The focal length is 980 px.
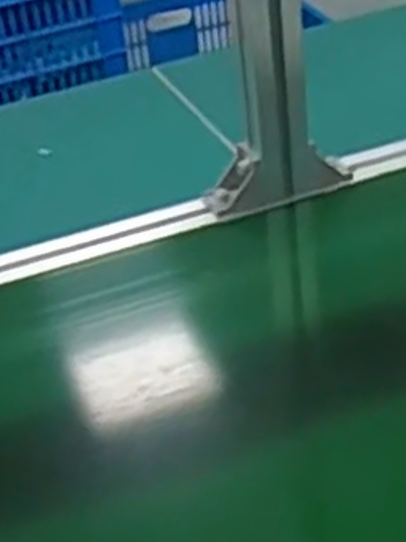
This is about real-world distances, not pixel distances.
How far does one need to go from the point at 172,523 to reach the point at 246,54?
0.42m

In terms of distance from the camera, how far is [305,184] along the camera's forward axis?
0.77 metres

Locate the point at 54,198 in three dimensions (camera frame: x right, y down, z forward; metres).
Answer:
(-0.167, -0.079, 1.130)

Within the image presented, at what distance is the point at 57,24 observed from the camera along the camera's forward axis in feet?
5.17

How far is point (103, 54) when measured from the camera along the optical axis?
1643 mm

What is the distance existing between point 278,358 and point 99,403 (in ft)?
0.53

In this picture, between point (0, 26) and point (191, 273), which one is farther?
point (0, 26)

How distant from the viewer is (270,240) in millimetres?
791

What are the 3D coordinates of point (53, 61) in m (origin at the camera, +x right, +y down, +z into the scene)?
(-0.233, -0.321, 1.595)

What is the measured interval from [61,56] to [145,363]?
34.76 inches

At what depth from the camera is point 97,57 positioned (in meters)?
1.64

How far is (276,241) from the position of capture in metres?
0.79

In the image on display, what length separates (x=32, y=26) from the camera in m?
1.55

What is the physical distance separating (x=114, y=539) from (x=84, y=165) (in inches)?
17.68

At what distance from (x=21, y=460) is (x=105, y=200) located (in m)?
0.42

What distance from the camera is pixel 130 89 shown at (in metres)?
1.14

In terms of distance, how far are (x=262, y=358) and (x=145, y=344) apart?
0.10 meters

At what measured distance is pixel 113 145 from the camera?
1144 mm

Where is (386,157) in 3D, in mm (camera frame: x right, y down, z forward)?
(143, -87, 789)
